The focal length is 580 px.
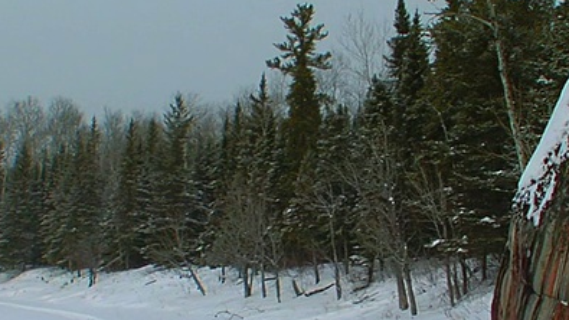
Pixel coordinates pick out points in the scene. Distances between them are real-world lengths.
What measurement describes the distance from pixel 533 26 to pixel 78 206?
33.1 m

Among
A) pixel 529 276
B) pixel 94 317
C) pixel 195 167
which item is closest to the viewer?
pixel 529 276

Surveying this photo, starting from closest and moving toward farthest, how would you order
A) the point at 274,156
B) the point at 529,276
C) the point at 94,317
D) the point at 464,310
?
the point at 529,276 < the point at 464,310 < the point at 94,317 < the point at 274,156

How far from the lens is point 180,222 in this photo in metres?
33.5

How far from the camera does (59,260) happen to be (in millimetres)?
39648

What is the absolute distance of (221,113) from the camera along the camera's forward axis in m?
54.9

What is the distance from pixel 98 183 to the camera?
42.3 meters

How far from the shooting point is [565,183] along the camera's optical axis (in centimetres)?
348

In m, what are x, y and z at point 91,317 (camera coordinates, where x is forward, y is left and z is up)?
(23.41, 7.70, -6.32)

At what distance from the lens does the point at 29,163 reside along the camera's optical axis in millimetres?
48271

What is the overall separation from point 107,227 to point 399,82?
76.1ft

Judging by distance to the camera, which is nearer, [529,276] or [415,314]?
[529,276]

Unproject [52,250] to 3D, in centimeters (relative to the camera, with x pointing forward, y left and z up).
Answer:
(3993, 1563, -612)

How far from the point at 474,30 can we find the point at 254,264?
1601cm

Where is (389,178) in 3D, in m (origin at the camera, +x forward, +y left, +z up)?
(17.85, -3.27, -0.56)

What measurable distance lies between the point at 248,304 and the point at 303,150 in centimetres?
850

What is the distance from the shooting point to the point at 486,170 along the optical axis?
16.1 meters

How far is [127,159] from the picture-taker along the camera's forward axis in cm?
4098

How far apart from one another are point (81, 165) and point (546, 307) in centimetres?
4373

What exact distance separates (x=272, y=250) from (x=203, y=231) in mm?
9383

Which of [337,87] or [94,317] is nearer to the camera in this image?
[94,317]

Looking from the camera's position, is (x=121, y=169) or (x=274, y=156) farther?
(x=121, y=169)

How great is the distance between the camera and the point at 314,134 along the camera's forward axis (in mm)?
29131
